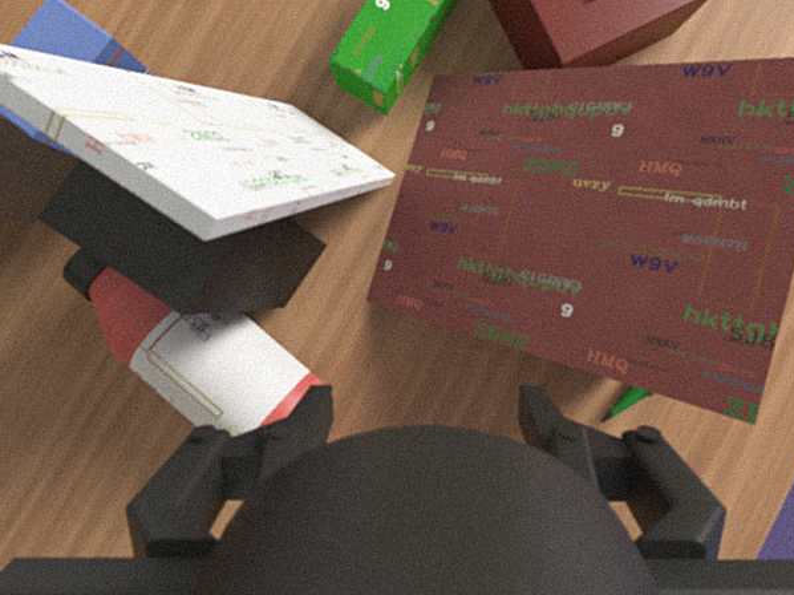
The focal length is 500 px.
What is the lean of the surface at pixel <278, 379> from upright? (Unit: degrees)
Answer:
about 43°
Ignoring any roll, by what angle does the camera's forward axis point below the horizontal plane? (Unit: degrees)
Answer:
about 89°
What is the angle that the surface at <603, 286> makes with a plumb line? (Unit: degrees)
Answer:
about 52°
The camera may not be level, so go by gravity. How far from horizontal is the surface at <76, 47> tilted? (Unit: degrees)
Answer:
about 0°
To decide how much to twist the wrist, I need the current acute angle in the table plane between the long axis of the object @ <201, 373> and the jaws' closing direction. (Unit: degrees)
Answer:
about 41°
